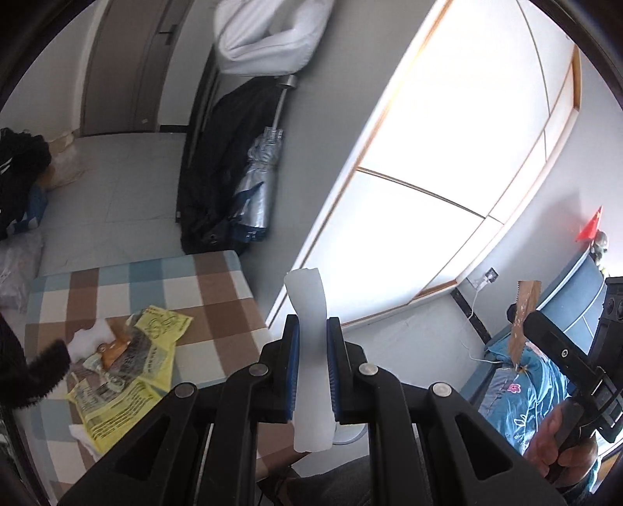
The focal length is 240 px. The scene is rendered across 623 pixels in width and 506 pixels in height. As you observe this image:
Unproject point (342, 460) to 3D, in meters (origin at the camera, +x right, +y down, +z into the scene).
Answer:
(0.103, 0.630, 0.580)

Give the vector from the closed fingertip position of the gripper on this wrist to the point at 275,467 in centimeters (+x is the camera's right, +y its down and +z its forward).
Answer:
(-4.7, 22.9, 9.9)

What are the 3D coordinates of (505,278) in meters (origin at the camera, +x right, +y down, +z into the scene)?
(1.336, 0.089, 1.246)

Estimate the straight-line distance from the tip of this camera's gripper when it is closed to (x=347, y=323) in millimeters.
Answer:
775

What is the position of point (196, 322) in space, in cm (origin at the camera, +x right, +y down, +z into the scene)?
(-17.6, 8.8, 33.3)

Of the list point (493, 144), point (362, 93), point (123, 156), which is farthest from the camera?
point (123, 156)

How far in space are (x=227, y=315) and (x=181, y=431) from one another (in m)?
0.343

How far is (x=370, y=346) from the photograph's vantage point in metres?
0.973

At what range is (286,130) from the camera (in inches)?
15.87

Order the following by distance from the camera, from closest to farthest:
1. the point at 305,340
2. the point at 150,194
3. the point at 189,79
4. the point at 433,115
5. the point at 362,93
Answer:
1. the point at 305,340
2. the point at 362,93
3. the point at 433,115
4. the point at 150,194
5. the point at 189,79

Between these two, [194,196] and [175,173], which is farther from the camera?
[175,173]

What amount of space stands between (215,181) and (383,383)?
45.2cm

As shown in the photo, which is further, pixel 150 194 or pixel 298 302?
pixel 150 194

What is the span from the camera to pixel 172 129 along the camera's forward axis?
1.733 meters

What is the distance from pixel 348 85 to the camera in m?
0.263

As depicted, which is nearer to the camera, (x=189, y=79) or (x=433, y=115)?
(x=433, y=115)

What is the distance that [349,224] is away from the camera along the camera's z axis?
15.90 inches

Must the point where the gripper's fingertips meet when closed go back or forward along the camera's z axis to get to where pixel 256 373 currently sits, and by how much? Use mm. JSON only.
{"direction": "back", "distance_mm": 65}

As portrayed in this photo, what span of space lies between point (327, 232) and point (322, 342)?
0.304m

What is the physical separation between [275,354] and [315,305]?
0.031 m

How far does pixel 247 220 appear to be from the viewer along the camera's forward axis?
42.7 cm

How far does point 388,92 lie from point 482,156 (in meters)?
0.378

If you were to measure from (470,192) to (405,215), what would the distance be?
0.260 meters

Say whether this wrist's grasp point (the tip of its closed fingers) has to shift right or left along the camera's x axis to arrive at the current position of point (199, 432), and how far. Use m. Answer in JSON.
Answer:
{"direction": "left", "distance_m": 0.031}

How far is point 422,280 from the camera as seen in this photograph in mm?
916

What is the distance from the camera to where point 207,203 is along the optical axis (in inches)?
17.31

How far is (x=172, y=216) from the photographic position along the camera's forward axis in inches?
40.71
